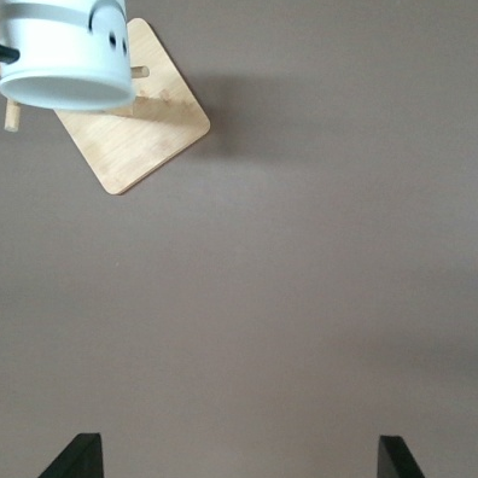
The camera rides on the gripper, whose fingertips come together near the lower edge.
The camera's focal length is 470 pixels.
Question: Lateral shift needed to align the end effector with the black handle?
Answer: 0.156 meters left

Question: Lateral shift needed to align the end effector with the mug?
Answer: 0.124 meters left

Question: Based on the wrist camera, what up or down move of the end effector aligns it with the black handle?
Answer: 0.195 meters up

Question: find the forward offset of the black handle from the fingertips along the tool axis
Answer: 0.146 meters

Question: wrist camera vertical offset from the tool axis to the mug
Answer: 0.201 meters up

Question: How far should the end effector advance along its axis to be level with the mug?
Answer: 0.153 meters

